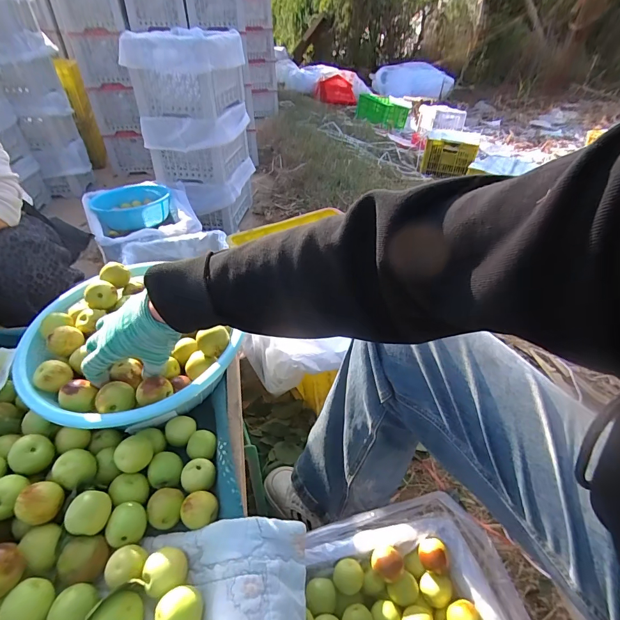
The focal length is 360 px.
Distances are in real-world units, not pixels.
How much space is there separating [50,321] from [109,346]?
14.4 cm

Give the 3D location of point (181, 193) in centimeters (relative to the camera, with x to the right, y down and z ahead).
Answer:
(-46.2, -41.8, 131.1)

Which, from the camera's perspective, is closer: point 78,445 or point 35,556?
point 35,556

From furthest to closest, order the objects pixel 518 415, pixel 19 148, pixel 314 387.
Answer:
pixel 19 148 → pixel 314 387 → pixel 518 415

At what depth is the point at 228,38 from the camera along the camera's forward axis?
1.316m

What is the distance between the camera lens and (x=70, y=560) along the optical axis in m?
0.316

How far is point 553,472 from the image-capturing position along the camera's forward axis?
1.191 feet

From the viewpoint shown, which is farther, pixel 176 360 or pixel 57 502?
pixel 176 360

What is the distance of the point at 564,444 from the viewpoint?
369 mm

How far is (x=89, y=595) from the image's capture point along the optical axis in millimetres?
296

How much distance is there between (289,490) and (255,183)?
5.639ft

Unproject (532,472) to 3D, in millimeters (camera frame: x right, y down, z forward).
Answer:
(226, 165, 370)

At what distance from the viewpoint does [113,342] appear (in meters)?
0.375

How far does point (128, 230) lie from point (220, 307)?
1072mm

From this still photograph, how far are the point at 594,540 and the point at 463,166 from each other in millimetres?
2683

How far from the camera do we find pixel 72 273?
0.657 metres

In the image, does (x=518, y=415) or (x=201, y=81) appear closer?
(x=518, y=415)

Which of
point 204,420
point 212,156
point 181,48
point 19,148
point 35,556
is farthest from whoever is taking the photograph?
point 19,148

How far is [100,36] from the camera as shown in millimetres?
1592

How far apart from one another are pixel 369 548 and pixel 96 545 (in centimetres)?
31.0

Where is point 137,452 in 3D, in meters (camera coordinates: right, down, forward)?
(-0.178, 0.147, 0.375)

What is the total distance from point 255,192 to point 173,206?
73.4 centimetres

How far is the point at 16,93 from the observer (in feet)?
5.070
